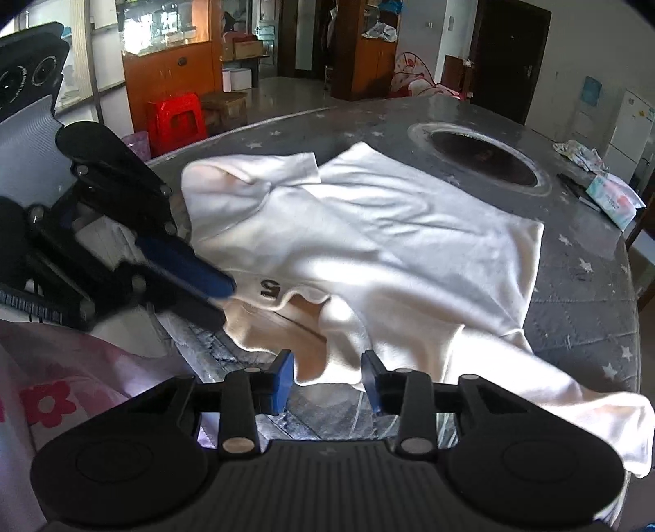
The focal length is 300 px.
Please determine whether the cream T-shirt located at (369,246) is closer to the camera than point (291,43).
Answer: yes
I want to know how far the red plastic stool located at (178,119) is from the camera. (in cm) Tell me briefly.
Answer: 148.2 cm or so.
Measured from the camera, is point (426,413) farther than the grey table located at (581,311)?
Answer: no
Which is the more faraway one, point (502,243) or point (160,149)? Tell me briefly.
Answer: Point (160,149), it's more distant.
